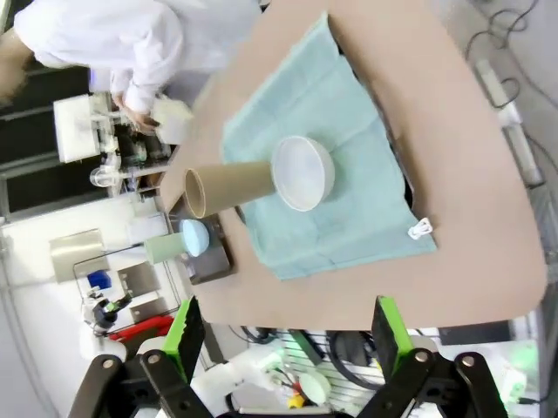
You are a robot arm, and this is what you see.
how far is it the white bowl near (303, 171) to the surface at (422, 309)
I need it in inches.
around 11.3 inches
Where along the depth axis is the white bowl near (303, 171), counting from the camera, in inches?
around 19.7 inches
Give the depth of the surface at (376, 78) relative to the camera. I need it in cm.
around 39.4 centimeters
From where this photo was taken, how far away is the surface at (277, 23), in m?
around 0.521 meters
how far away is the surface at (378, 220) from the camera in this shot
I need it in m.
around 0.423 meters
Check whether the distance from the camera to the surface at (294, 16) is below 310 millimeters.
no
